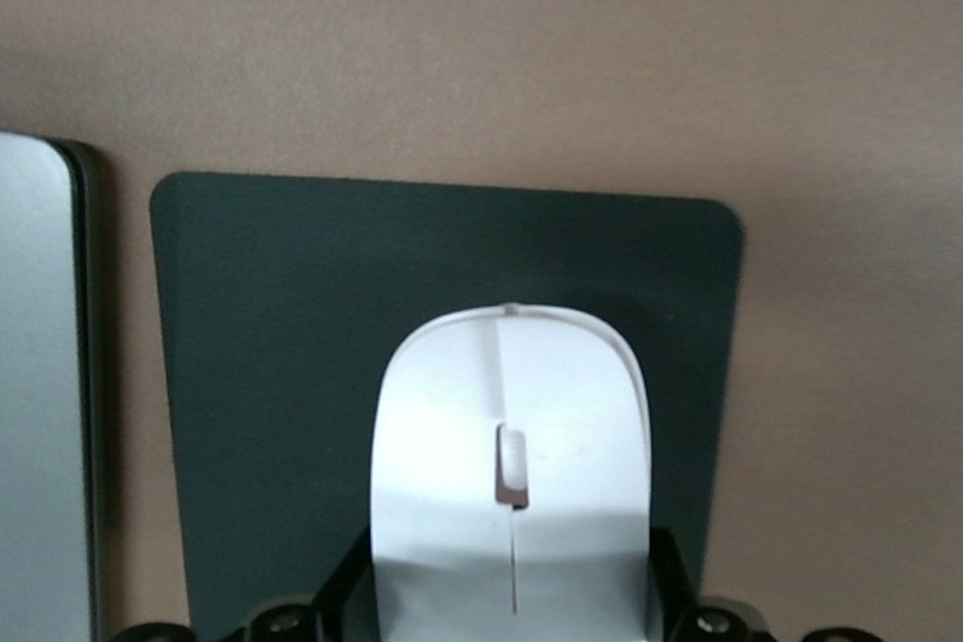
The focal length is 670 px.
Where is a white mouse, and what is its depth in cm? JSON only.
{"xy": [510, 476], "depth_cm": 13.8}
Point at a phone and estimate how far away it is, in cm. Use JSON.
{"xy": [47, 187], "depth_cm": 17.0}
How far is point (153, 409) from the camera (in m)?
0.193
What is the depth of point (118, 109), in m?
0.174
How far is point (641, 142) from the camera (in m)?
0.174
